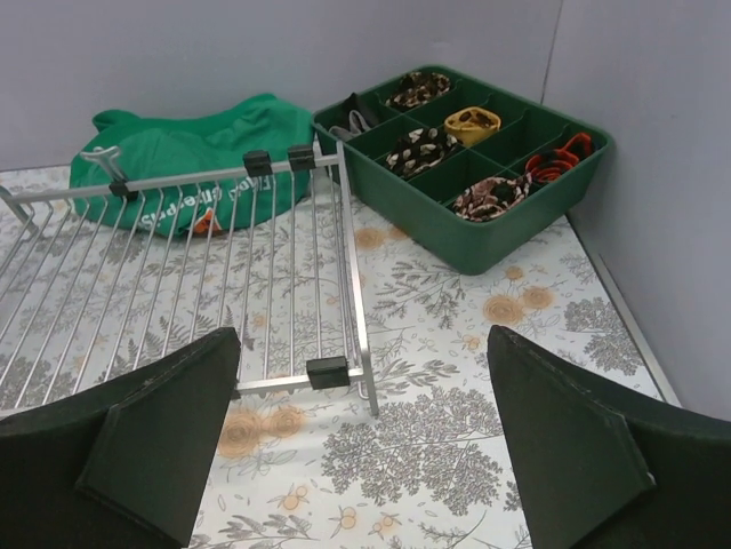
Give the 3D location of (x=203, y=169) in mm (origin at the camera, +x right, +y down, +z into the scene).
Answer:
(-207, -140, 573)

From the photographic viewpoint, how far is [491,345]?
145 mm

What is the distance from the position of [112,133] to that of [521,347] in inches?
25.44

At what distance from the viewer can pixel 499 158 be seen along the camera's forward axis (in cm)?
57.8

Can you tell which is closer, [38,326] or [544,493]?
[544,493]

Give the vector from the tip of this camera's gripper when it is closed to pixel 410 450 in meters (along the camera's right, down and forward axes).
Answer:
(0.038, 0.121, 0.220)

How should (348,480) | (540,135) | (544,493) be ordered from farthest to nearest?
(540,135) > (348,480) > (544,493)

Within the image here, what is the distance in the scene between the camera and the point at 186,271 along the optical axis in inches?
20.80

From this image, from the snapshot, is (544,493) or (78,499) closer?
(78,499)

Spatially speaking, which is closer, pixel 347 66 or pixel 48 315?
pixel 48 315

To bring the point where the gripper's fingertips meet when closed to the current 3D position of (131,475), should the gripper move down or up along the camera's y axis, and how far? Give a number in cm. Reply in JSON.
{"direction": "down", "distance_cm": 1.7}

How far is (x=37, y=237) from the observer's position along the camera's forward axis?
55.3 cm

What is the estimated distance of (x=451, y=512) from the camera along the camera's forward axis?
13.24 inches

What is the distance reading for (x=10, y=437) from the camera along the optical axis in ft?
0.186

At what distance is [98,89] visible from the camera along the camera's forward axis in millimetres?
661

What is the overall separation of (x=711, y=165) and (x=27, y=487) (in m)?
0.469

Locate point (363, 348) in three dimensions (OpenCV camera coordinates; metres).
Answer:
(-0.002, 0.050, 0.329)

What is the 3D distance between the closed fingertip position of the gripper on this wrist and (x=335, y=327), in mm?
311

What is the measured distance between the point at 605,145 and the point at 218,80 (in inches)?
21.11

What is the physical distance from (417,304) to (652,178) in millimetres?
265

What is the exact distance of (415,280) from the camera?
19.41 inches

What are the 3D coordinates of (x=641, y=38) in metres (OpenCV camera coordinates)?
(0.276, -0.241, 0.444)

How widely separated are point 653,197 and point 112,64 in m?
0.716

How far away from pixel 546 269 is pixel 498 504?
10.07 inches

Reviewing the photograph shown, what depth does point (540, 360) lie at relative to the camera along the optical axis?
10.9cm

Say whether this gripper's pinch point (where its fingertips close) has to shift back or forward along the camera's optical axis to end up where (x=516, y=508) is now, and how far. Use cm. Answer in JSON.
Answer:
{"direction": "forward", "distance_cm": 18.5}

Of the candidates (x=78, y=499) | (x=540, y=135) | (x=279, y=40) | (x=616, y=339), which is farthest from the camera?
(x=279, y=40)
